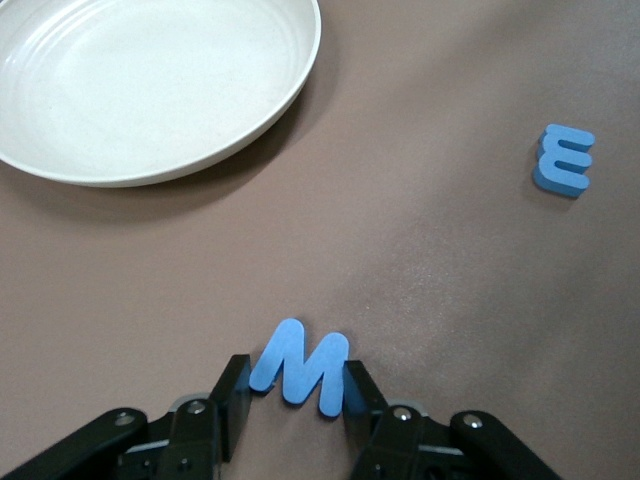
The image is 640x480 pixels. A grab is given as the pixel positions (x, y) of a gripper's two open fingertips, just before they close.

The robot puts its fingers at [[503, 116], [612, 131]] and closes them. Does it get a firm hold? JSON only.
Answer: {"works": false, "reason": "slips"}

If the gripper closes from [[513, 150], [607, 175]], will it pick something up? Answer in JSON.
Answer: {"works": true}

